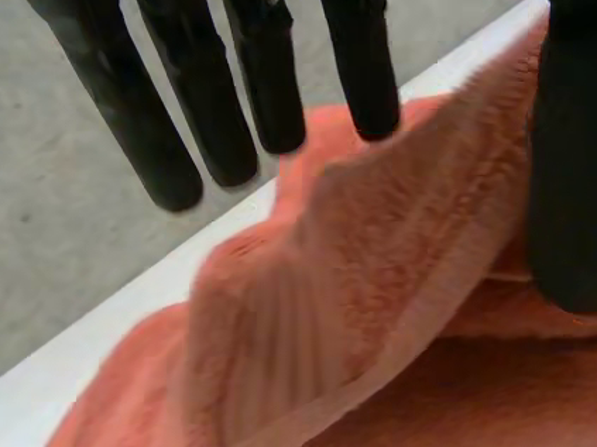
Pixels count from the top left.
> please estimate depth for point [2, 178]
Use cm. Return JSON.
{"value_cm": 50.2}
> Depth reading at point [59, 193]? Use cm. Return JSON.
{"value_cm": 52.1}
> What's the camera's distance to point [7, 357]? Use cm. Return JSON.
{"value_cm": 51.1}
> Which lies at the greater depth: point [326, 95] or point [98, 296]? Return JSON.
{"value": "point [326, 95]"}
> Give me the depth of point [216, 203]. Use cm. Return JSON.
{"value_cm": 57.9}
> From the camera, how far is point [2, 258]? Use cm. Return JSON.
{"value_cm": 50.5}
